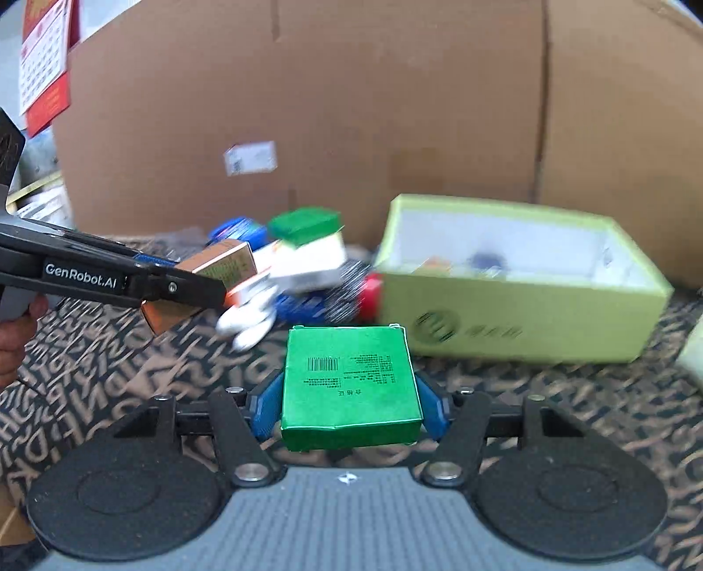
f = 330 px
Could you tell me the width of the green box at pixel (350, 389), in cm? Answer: 5.1
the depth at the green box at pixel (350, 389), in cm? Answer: 12.1
